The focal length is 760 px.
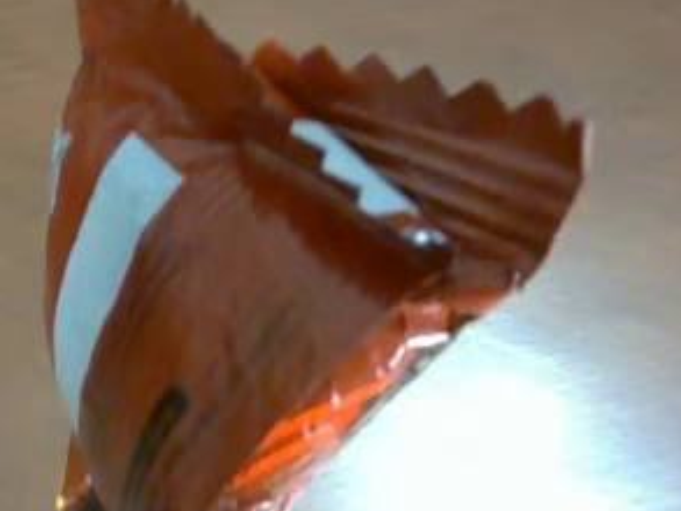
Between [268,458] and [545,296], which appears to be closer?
[268,458]

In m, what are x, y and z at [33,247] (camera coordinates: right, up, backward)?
(-0.071, 0.002, -0.167)

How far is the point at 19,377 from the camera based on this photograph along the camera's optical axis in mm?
173

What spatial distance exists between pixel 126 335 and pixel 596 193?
0.602 ft

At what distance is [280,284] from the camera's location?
6.6cm

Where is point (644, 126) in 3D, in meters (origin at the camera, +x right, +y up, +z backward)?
(0.082, 0.036, -0.230)

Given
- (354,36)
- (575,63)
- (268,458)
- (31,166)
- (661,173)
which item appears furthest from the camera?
(661,173)

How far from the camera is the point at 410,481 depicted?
0.749 ft

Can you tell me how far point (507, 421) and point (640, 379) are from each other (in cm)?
4.6

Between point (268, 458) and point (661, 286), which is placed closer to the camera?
point (268, 458)

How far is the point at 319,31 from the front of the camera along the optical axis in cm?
18.3

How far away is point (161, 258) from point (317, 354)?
0.018 meters

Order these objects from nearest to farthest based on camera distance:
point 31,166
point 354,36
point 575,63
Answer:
point 31,166, point 354,36, point 575,63

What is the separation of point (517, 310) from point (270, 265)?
0.558 feet

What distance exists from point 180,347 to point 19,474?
5.42 inches

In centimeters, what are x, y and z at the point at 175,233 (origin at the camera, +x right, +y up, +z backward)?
(-1.6, 0.2, -7.1)

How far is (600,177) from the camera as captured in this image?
228 millimetres

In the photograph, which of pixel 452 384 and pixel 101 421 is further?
pixel 452 384

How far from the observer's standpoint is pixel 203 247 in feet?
0.228

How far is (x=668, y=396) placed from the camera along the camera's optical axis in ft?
0.853

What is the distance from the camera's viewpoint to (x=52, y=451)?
0.594 feet

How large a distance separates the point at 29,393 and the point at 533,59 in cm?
15.5

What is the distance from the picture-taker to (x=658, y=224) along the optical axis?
241 mm
